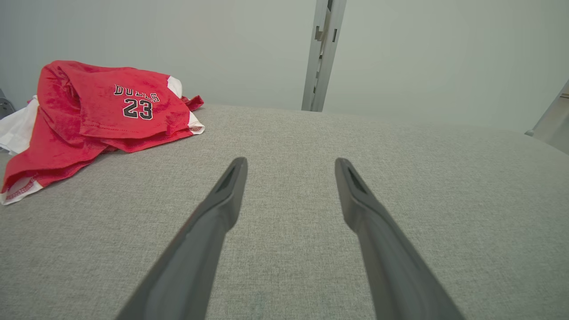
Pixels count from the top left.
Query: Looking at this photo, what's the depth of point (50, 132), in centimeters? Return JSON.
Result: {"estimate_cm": 24.4}
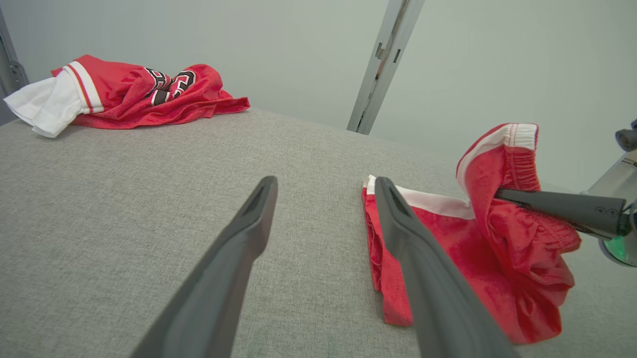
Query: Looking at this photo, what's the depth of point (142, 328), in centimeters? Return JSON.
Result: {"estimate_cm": 14.5}
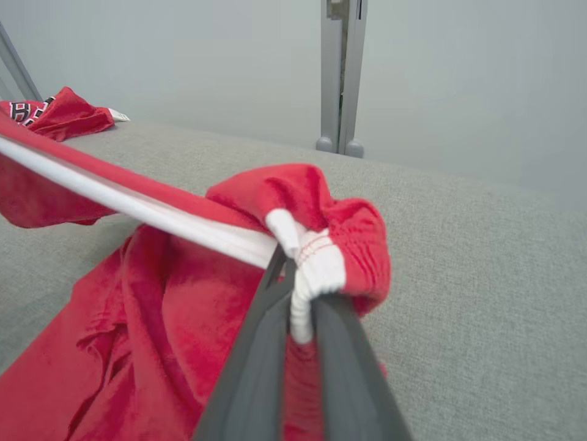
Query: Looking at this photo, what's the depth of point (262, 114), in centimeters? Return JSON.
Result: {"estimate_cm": 70.2}
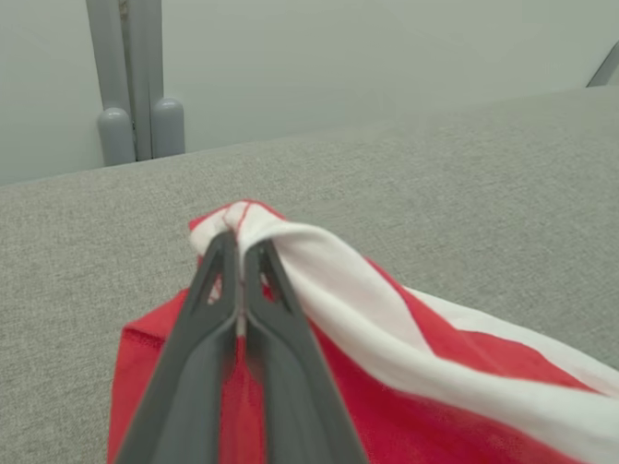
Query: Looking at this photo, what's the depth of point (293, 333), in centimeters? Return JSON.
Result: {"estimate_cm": 7.8}
